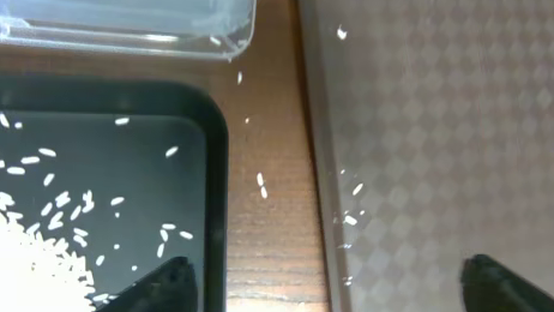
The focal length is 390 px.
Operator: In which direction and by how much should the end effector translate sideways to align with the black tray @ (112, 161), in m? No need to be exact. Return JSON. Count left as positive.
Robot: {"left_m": 0.11}
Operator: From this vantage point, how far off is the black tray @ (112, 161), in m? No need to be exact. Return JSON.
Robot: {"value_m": 0.20}
